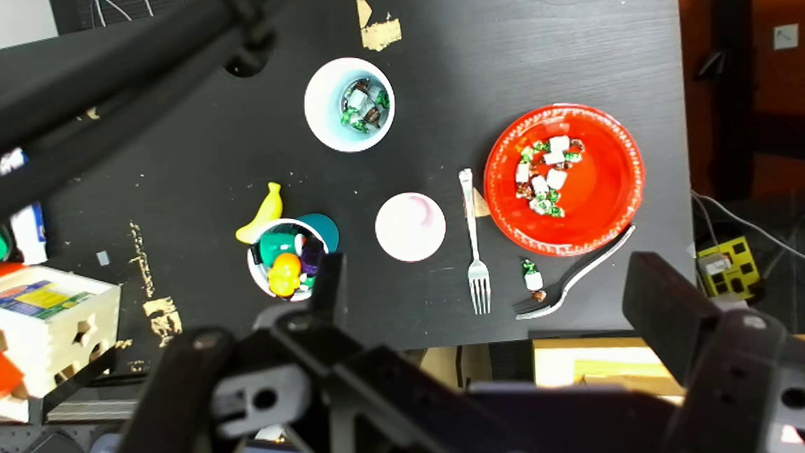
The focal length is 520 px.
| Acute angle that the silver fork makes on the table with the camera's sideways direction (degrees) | 80 |
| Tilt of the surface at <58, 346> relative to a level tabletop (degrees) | 88 |
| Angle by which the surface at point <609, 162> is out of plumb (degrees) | 39 |
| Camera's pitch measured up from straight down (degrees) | 15 |
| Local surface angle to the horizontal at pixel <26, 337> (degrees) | 1 |
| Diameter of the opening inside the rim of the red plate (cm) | 16.2 |
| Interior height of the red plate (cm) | 4.7 |
